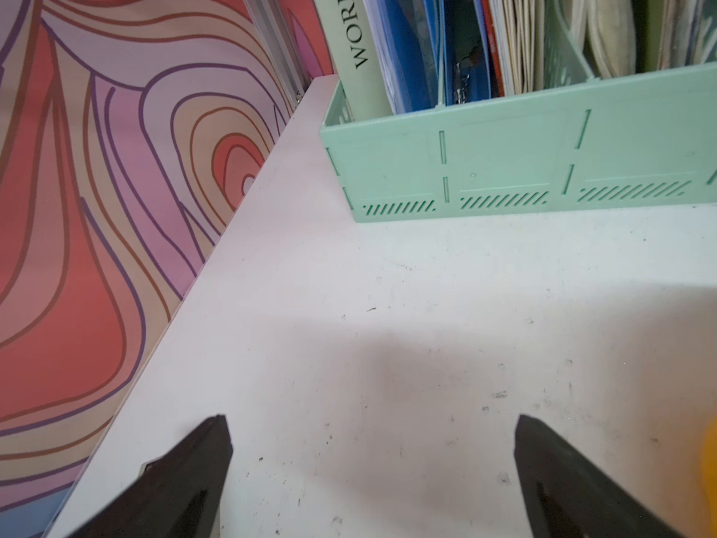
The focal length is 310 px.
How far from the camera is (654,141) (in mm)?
167

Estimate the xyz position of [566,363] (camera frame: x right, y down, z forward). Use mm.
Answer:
(118, 50, 171)

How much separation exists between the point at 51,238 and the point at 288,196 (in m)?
0.191

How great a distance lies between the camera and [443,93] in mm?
196

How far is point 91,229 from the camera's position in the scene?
0.270 metres

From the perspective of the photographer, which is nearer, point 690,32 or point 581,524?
point 581,524

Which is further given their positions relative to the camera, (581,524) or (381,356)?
(381,356)

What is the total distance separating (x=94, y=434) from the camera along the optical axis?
0.928 ft

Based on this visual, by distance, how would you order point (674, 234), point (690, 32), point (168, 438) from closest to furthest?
point (690, 32), point (674, 234), point (168, 438)

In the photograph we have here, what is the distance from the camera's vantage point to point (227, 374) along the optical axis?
235 millimetres

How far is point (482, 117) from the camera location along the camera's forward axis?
175 mm

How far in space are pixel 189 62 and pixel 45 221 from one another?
0.213 meters

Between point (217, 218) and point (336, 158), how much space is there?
0.232 metres

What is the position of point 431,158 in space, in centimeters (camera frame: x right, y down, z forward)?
(5.0, -7.1, 20.4)

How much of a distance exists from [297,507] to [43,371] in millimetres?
231

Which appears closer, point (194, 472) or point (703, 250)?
point (194, 472)

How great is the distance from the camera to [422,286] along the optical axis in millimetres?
224

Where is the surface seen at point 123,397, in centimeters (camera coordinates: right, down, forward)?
(-22.5, 11.5, 30.2)

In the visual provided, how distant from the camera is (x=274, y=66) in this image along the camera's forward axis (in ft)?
1.526

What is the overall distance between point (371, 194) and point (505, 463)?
18.5 cm

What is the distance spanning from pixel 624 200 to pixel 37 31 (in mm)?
438

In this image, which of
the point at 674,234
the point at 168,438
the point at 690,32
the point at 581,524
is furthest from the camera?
the point at 168,438

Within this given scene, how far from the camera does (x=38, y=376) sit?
0.246 meters
